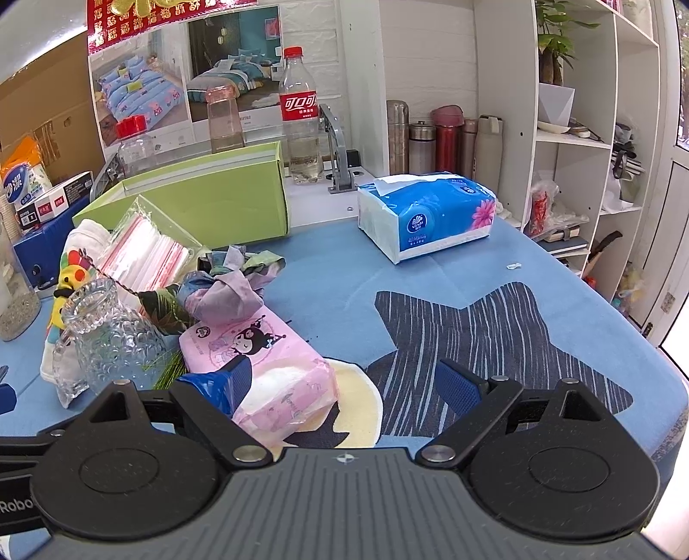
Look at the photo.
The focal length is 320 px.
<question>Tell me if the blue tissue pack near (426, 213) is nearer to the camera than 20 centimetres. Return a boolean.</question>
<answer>false</answer>
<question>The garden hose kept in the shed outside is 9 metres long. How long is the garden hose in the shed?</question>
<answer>9 metres</answer>
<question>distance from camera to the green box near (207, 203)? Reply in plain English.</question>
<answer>32.4 centimetres.</answer>
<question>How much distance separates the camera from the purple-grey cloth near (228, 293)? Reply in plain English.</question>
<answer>Depth: 19.4 centimetres.</answer>
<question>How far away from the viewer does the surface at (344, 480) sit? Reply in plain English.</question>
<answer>That's 4.9 centimetres.</answer>
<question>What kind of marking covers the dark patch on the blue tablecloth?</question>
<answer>It is covered with thin, light-coloured streaky lines.</answer>
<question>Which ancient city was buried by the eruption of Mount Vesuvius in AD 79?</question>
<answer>Pompeii was buried by the eruption of Mount Vesuvius in AD 79.</answer>
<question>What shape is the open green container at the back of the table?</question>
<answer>A long rectangular box</answer>
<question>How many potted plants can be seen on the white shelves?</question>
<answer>There is one potted plant on the shelves.</answer>
